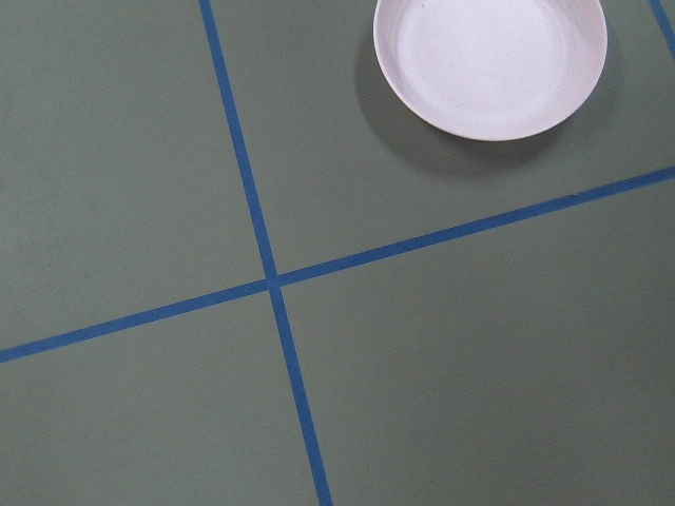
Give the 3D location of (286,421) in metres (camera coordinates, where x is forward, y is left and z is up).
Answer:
(0.392, 0.041, -0.133)

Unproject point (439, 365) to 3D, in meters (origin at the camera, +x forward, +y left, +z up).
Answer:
(0.397, -0.082, -0.089)

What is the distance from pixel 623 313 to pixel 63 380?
1.517 ft

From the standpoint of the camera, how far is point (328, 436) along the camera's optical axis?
1.279 feet

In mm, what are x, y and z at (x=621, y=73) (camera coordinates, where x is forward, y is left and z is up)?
(433, -253, 162)

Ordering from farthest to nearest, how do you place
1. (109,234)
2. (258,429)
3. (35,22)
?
1. (35,22)
2. (109,234)
3. (258,429)

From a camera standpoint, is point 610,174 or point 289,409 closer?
point 289,409

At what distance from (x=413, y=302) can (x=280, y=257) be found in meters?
0.118

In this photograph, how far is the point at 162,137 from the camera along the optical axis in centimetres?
43.1

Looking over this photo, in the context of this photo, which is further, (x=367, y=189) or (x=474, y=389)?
(x=367, y=189)

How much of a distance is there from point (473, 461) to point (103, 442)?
11.60 inches

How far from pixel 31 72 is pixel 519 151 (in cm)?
44.4

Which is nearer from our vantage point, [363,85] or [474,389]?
[474,389]

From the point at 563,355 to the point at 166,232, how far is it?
1.133ft

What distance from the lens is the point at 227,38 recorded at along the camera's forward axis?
446 mm

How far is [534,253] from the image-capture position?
16.14 inches

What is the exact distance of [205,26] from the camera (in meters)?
0.448

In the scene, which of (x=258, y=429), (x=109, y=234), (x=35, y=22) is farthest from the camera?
(x=35, y=22)

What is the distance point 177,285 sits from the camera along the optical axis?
0.411 meters

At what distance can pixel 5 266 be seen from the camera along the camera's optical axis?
16.38 inches

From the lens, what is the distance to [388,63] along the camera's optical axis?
42.0 cm

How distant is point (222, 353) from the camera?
40.2 centimetres

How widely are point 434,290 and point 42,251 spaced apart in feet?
1.095
